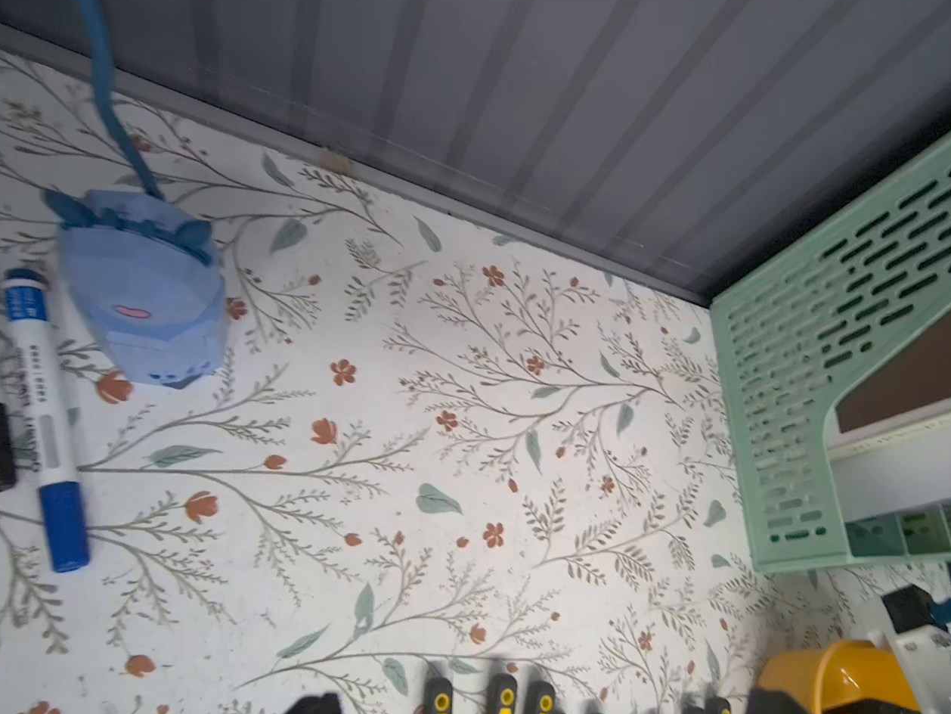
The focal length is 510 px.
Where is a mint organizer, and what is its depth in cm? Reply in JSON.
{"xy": [822, 315], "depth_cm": 41.5}
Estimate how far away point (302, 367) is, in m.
0.315
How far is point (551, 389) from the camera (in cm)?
40.2
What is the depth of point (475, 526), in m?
0.340
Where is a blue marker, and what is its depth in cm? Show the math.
Position in the image: (26, 287)
Opposite edges: (22, 268), (71, 569)
Size in the image = √((71 - 22)² + (569 - 268)²) = 305 px
Actual size ≈ 14.1 cm
Distance = focal length · actual size / size in the image = 510 · 14.1 / 305 = 23.6 cm
